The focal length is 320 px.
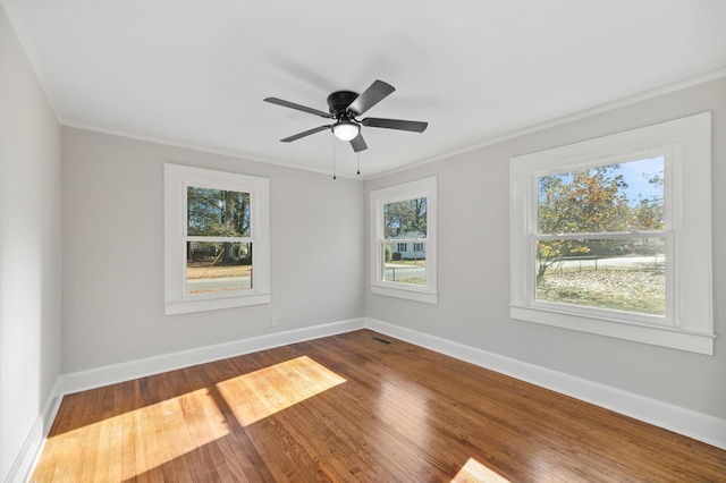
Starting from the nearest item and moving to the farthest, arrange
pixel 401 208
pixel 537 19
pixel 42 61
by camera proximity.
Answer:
pixel 537 19, pixel 42 61, pixel 401 208

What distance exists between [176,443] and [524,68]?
3452mm

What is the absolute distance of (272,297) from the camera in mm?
4188

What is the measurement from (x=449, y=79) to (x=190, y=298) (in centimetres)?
339

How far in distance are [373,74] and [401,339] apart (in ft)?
11.4

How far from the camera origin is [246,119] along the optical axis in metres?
2.86

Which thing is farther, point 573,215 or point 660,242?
point 573,215

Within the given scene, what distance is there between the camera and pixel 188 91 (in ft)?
7.70

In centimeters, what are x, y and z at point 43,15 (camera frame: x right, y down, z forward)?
(-161, -114, 159)

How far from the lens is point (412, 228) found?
4.45 m

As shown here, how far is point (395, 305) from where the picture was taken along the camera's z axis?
463cm

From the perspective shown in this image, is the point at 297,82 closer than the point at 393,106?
Yes

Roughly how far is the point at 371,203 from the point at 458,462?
370 cm

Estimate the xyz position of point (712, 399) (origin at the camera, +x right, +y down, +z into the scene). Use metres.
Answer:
(2.40, 1.08, 2.16)

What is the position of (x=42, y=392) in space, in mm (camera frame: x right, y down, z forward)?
(-2271, 1073, 2234)

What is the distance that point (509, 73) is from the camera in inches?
84.0

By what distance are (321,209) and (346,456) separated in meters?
3.28

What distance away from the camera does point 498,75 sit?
2162 mm

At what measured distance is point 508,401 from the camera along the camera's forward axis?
2.70 meters

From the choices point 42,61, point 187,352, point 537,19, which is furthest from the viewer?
point 187,352

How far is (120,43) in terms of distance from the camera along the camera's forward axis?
1.81 metres

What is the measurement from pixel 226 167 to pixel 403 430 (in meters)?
3.38

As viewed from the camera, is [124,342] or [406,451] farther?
[124,342]
